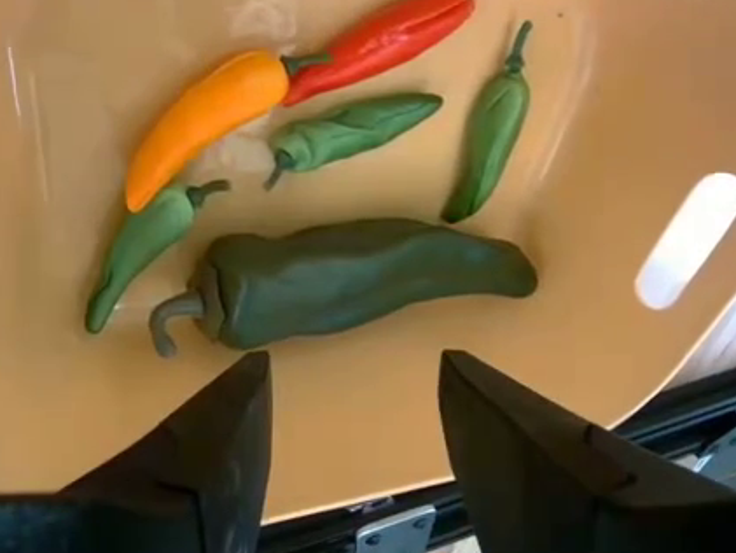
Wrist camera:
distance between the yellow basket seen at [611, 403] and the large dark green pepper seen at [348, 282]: 10.2 centimetres.
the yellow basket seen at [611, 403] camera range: 20.4 centimetres.
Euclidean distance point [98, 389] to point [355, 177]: 10.4 centimetres.
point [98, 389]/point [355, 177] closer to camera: Point [98, 389].
